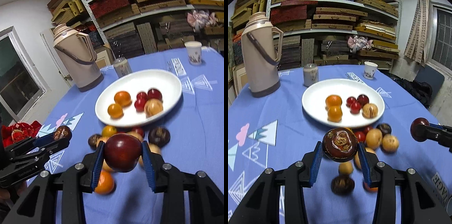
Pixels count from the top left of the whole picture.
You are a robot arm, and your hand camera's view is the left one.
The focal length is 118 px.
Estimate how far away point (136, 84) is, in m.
0.411
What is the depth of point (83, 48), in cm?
47.8
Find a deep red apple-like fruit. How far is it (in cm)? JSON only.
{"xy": [122, 155], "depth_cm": 10.4}
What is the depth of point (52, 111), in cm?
56.4
